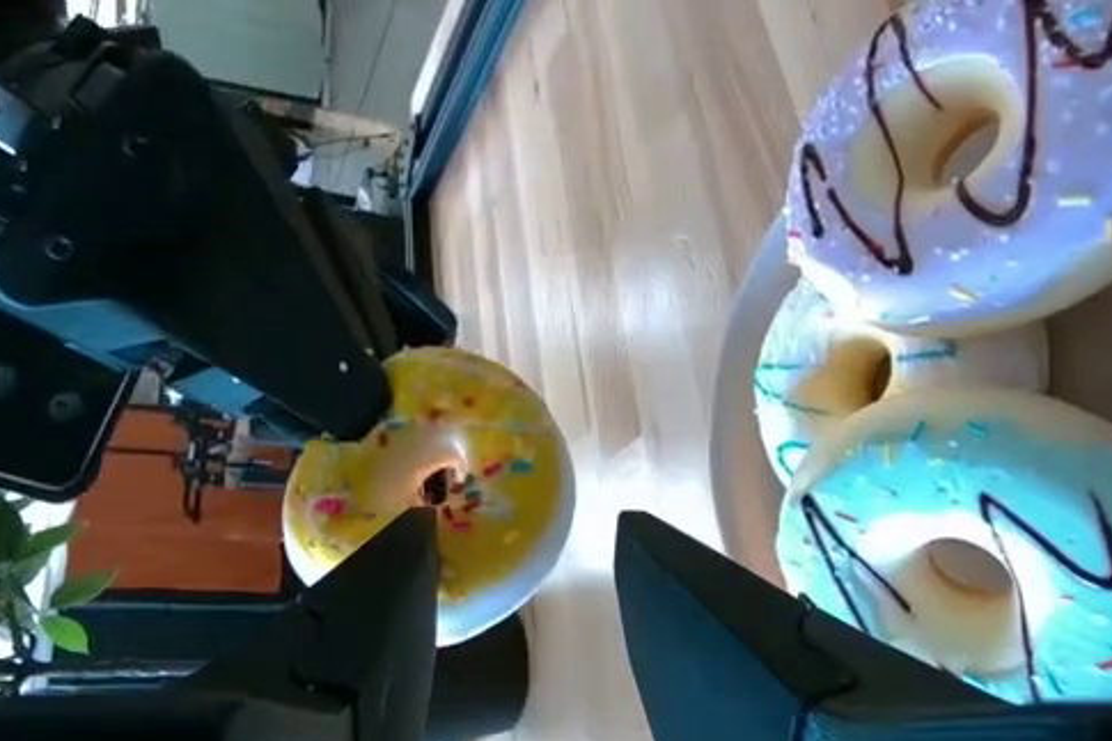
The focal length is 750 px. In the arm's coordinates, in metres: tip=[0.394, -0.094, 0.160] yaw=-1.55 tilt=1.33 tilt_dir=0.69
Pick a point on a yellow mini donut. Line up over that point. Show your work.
Yellow mini donut: pixel (464, 455)
Going straight down, the gripper lands at: (1045, 619)
Offset right in the image ≈ -0.011 m
Offset up in the image ≈ 0.019 m
Image right, in the arm's axes = (cos(yaw), sin(yaw)) = (cos(-1.55), sin(-1.55)) = (0.021, -1.000)
Image up, in the arm's axes = (-sin(yaw), cos(yaw)) = (1.000, 0.021)
Move = offset right × image right + offset up × image up = -0.011 × (0.021, -1.000) + 0.019 × (1.000, 0.021) = (0.019, 0.011) m
Target = tip + move = (0.394, -0.094) + (0.019, 0.011) = (0.413, -0.083) m
Distance to move = √(0.019² + 0.011²) = 0.022 m
Lined up before moving (within 0.02 m)? 0.022 ≥ 0.02, so no
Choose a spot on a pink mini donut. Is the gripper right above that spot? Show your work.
Pink mini donut: pixel (996, 180)
Going straight down, the gripper lands at: (1045, 619)
Offset right in the image ≈ 0.035 m, after correcting for the viewing angle (in raw pixels, the point is left of the landing spot)
Offset up in the image ≈ 0.079 m
Image right, in the arm's axes = (cos(yaw), sin(yaw)) = (cos(-1.55), sin(-1.55)) = (0.021, -1.000)
Image up, in the arm's axes = (-sin(yaw), cos(yaw)) = (1.000, 0.021)
Move = offset right × image right + offset up × image up = 0.035 × (0.021, -1.000) + 0.079 × (1.000, 0.021) = (0.080, -0.033) m
Target = tip + move = (0.394, -0.094) + (0.080, -0.033) = (0.474, -0.127) m
Distance to move = √(0.080² + (-0.033)²) = 0.087 m
Lined up (within 0.02 m)? 0.087 ≥ 0.02, so no
